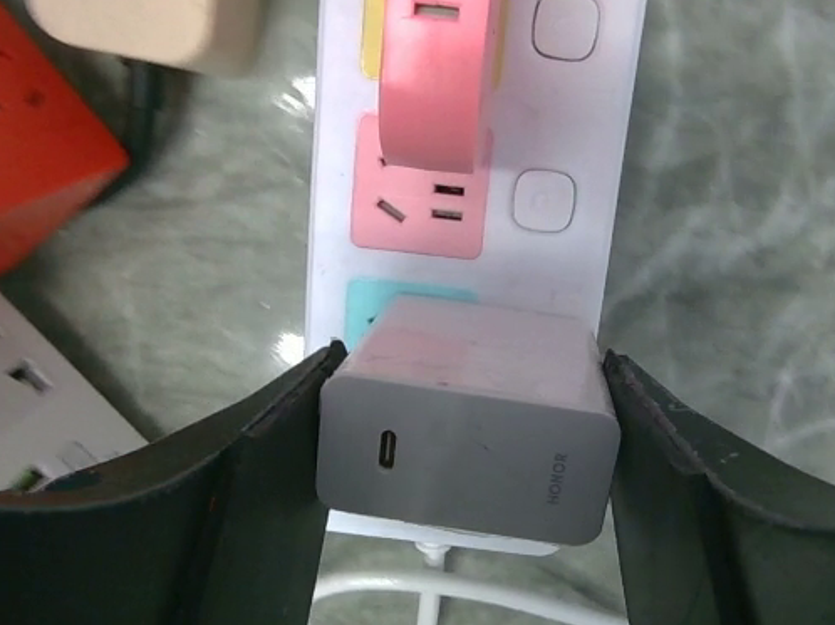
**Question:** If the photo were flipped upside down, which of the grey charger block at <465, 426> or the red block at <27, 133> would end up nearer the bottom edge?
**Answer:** The red block

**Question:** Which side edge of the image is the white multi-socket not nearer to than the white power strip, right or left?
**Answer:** Right

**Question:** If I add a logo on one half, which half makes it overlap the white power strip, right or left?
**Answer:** Right

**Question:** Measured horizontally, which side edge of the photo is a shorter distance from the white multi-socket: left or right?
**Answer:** Left

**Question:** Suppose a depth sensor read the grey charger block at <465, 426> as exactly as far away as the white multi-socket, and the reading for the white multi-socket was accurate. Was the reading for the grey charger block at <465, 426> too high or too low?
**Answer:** Too high

